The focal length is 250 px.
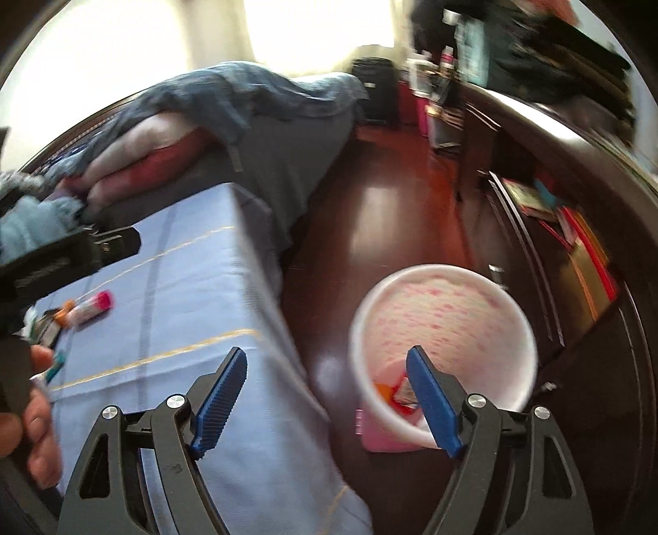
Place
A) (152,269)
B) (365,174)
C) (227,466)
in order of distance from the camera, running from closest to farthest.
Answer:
(227,466) < (152,269) < (365,174)

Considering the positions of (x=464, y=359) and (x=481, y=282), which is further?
(x=464, y=359)

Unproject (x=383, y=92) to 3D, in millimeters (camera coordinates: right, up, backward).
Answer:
(563, 1824, -1858)

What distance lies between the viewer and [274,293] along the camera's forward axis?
63.3 centimetres

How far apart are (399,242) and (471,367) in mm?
704

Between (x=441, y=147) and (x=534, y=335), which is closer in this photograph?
(x=534, y=335)

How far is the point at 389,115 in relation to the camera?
202.4 centimetres

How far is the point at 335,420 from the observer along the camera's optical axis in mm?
564

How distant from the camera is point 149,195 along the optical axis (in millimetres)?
474

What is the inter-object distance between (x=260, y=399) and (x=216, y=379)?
7.2 centimetres

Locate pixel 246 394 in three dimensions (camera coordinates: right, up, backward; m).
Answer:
(-0.052, -0.074, -0.149)

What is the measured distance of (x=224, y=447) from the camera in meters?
0.124

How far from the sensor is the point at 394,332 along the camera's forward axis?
0.383 meters

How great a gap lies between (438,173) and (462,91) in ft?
2.100

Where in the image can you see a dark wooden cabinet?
[576, 231]

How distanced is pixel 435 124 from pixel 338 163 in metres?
0.799

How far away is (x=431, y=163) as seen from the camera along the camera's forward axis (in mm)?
1457

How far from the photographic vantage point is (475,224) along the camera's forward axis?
31.86 inches
